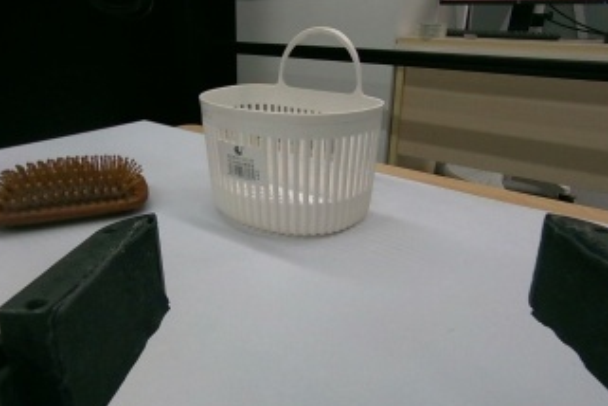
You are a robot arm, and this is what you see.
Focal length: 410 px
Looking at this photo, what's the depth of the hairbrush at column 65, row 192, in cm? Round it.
It's roughly 33cm from the lens.
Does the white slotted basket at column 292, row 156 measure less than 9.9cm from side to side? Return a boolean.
False
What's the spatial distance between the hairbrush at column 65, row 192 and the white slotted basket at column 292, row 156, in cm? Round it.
Roughly 19cm in a straight line.
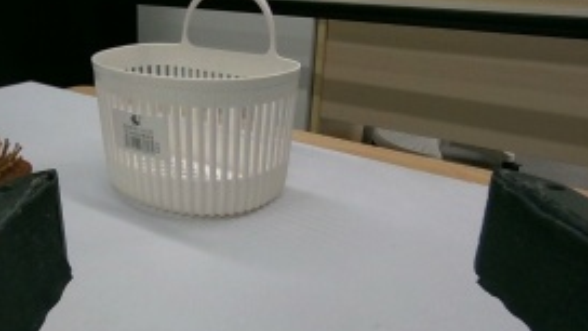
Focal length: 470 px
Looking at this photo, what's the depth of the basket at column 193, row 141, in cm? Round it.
It's roughly 31cm from the lens.
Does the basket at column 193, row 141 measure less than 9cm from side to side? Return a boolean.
False
